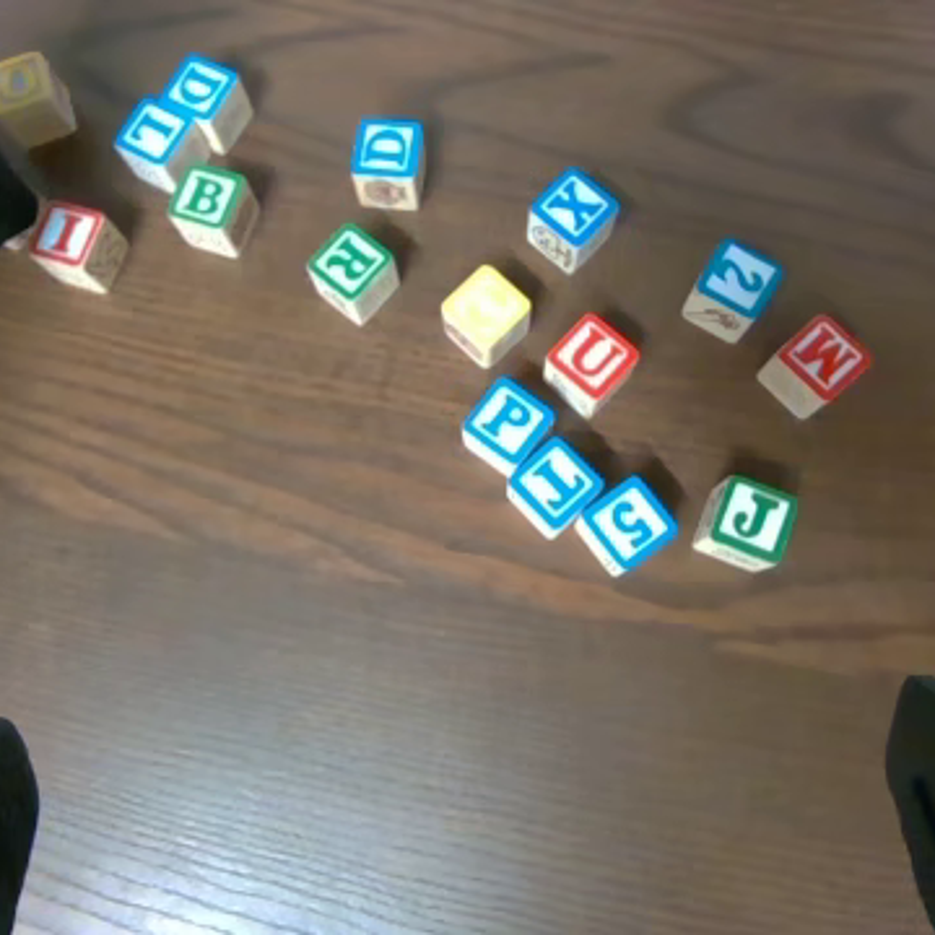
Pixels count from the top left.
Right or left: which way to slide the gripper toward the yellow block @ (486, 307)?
right
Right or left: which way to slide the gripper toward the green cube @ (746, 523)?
right
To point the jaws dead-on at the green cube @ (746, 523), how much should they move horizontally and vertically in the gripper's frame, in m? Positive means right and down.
(0.127, 0.096)
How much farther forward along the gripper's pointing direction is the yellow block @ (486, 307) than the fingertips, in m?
0.300
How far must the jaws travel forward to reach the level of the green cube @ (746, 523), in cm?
23.5
